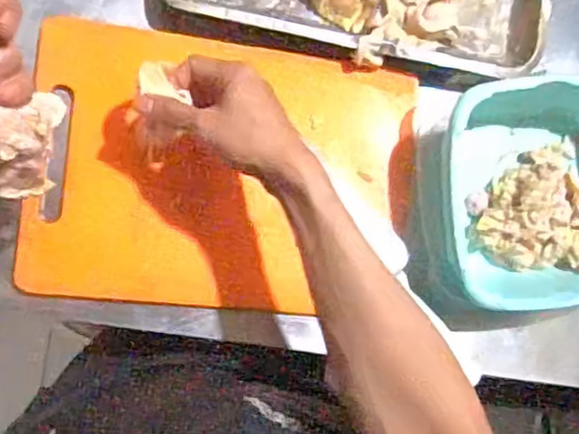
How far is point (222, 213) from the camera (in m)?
0.580
